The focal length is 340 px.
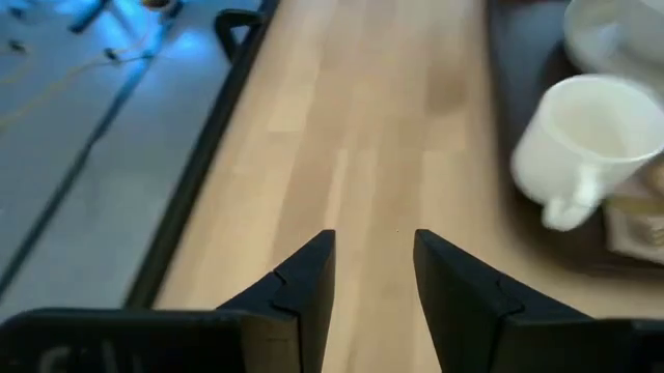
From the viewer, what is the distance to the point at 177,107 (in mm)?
1716

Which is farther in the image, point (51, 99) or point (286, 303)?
point (51, 99)

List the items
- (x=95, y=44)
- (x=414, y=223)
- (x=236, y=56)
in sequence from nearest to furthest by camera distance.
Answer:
(x=414, y=223)
(x=236, y=56)
(x=95, y=44)

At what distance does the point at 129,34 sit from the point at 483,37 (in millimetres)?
2384

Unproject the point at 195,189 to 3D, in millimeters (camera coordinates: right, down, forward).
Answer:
(-155, -1, 371)

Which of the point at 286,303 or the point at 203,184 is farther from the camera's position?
the point at 203,184

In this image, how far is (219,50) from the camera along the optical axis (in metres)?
1.92

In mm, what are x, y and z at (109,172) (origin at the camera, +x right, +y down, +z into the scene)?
(-1044, -80, 1539)

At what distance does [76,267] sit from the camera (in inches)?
51.32

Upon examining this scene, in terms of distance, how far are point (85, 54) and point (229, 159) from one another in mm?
2330

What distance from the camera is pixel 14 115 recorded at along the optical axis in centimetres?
182.8

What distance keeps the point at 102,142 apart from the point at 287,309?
1970mm

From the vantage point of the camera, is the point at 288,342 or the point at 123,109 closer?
the point at 288,342

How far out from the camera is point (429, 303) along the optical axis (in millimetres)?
91

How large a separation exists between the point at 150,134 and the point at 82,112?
497mm

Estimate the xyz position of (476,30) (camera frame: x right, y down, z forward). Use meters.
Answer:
(0.196, -0.221, 0.461)

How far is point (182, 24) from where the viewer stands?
2.11 meters

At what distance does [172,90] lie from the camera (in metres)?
1.78

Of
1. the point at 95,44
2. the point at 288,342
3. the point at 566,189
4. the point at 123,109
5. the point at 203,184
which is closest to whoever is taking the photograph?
the point at 288,342

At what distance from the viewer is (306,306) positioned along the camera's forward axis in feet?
0.21

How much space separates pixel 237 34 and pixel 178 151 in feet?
3.91

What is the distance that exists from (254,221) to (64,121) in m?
1.99

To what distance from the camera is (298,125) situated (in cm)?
40.9
